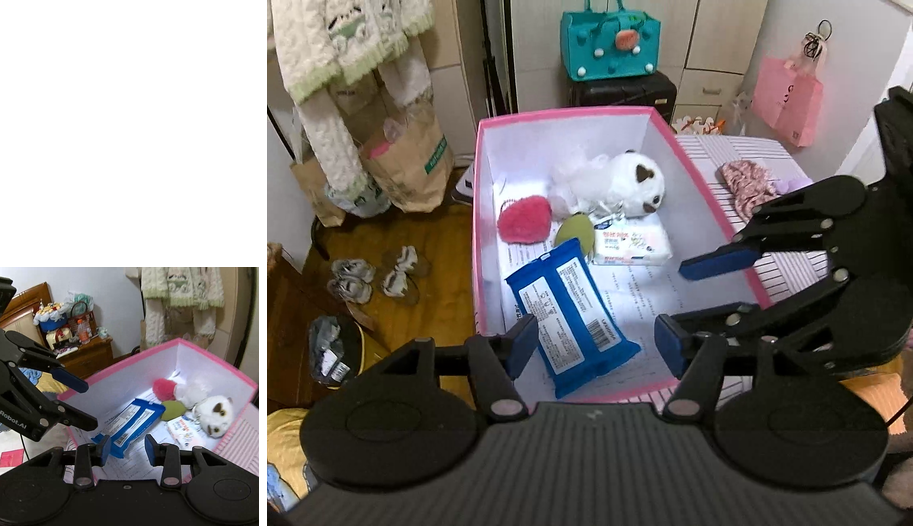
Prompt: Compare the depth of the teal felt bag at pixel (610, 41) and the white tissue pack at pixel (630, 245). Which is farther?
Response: That would be the teal felt bag.

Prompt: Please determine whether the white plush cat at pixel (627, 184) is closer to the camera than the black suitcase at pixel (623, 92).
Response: Yes

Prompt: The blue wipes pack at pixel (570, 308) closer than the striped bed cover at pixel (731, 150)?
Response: Yes

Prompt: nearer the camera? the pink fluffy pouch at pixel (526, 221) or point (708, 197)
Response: That would be point (708, 197).

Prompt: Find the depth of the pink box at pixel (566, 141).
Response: 13.4 in.

